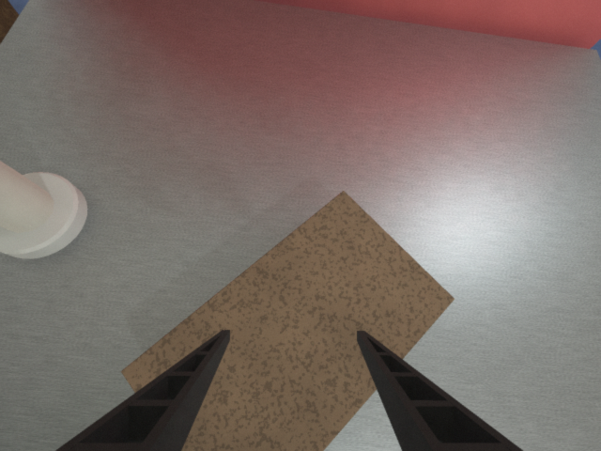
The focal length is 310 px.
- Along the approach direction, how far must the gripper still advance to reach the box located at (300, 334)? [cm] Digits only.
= 8.9
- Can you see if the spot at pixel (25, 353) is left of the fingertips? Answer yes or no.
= yes
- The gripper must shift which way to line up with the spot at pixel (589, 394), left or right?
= right
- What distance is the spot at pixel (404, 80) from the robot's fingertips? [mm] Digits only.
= 420
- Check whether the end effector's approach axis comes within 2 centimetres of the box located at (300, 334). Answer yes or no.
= no
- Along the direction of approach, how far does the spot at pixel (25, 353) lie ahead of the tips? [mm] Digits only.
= 123
